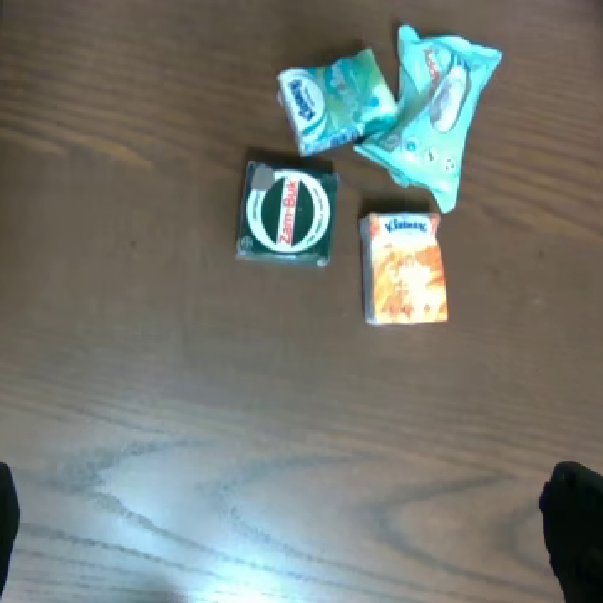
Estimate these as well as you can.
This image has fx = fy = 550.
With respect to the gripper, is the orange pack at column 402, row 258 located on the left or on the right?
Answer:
Pretty sure it's right.
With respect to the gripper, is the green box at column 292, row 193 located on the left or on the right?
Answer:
Pretty sure it's right.
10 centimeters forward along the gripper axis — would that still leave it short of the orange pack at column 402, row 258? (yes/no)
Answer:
yes
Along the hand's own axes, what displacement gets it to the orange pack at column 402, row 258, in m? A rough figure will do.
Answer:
You'd move 0.08 meters to the right, 0.06 meters down and 0.26 meters forward.
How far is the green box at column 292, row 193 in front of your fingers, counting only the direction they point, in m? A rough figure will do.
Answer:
The green box at column 292, row 193 is 0.29 meters ahead.
